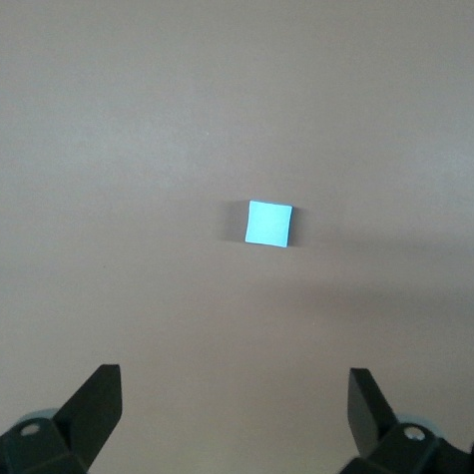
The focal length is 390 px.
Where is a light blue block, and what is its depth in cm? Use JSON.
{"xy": [268, 220], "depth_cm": 55.7}
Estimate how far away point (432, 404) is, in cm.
65.1
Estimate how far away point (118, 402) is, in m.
0.155
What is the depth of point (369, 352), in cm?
64.0
